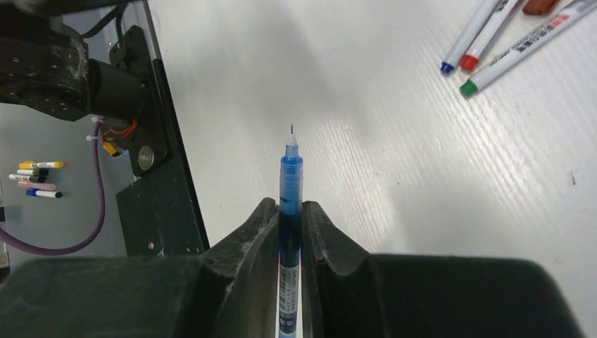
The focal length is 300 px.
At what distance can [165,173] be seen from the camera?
0.361 meters

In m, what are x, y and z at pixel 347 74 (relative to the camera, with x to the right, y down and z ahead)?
(0.043, -0.078, 0.257)

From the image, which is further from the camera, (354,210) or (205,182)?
(205,182)

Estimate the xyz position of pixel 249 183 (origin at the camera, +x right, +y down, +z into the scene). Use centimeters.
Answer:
(-4.6, 1.6, 30.2)

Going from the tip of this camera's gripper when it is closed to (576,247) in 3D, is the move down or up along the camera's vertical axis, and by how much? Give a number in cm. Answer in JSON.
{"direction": "down", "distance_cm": 2.9}

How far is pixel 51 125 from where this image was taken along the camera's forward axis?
51.7cm

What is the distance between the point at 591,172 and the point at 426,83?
11.1 cm

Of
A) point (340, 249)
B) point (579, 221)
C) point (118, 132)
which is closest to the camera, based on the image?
point (340, 249)

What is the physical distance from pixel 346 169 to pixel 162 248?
0.791 ft

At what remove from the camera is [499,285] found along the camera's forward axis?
0.103 ft

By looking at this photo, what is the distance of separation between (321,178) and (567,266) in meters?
0.171

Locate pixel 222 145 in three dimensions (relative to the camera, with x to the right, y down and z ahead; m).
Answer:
(-0.079, -0.024, 0.324)

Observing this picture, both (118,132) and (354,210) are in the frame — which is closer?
(354,210)

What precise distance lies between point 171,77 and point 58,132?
0.933ft

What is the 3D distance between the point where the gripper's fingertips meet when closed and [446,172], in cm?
12.8

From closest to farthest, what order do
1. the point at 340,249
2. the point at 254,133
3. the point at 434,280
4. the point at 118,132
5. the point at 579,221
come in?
1. the point at 434,280
2. the point at 340,249
3. the point at 579,221
4. the point at 254,133
5. the point at 118,132

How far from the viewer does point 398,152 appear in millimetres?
232

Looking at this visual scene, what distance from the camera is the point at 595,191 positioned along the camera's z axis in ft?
0.575

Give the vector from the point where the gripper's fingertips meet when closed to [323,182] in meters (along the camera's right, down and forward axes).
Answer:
(0.026, -0.006, 0.113)

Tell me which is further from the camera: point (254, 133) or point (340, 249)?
point (254, 133)

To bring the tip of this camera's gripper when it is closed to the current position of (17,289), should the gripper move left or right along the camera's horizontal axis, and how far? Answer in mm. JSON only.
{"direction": "left", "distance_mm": 26}

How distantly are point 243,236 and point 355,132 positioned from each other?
17.7cm

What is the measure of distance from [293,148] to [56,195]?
1.721 ft

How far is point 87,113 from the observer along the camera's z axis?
32.8cm

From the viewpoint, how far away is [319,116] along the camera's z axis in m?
0.268

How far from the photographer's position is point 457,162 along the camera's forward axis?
0.212 m

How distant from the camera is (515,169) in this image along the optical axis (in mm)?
195
